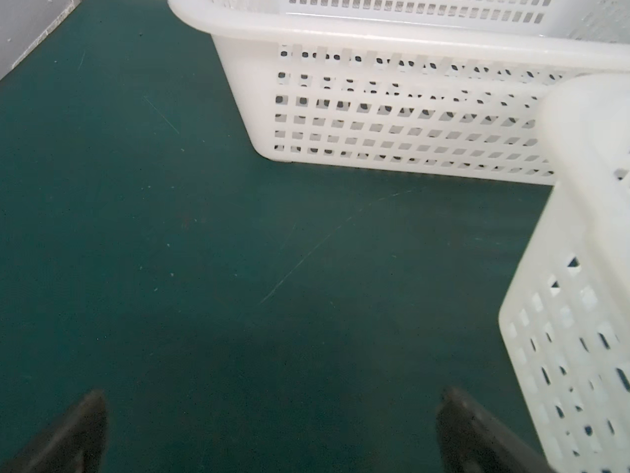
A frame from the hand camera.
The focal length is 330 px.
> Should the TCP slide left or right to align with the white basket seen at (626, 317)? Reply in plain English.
Relative to the gripper, the white basket seen at (626, 317) is on the right.
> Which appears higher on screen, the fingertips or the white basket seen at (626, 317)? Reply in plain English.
The white basket seen at (626, 317) is higher in the image.
